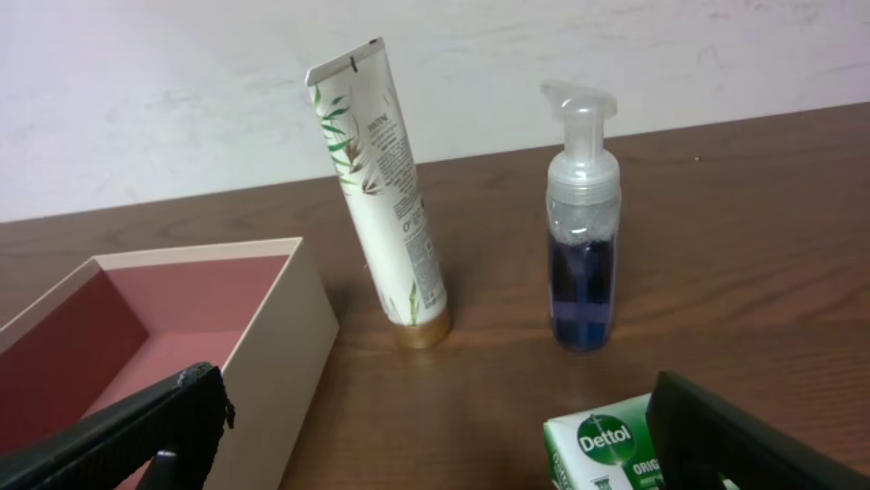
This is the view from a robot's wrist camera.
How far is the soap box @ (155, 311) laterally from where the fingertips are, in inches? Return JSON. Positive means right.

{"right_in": -9.6}

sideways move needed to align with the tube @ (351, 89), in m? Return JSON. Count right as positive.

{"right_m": -0.044}

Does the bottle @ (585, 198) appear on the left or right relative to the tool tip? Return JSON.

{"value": "right"}

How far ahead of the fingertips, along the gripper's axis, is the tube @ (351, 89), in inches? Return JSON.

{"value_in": 7.0}

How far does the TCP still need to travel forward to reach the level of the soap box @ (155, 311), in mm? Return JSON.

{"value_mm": 252}

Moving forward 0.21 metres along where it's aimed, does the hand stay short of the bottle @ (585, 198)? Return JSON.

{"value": false}

